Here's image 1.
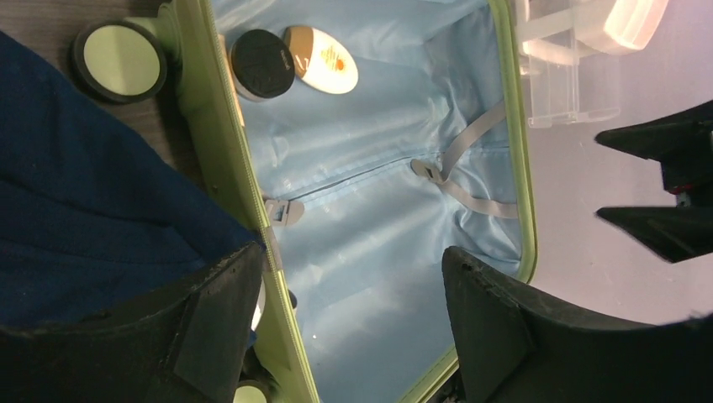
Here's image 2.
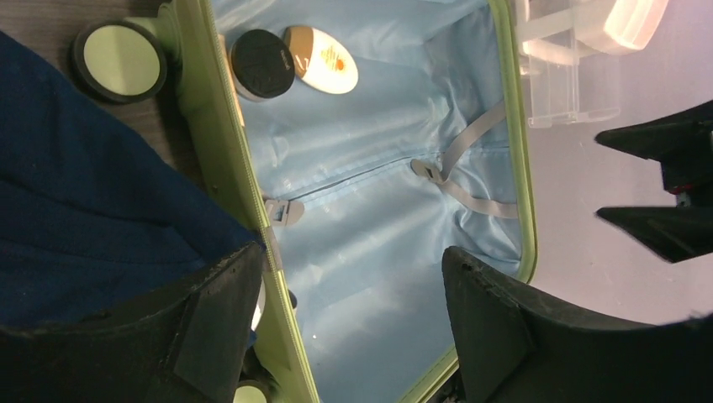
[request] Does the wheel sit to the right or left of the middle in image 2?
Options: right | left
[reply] left
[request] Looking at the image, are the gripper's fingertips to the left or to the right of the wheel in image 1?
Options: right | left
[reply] right
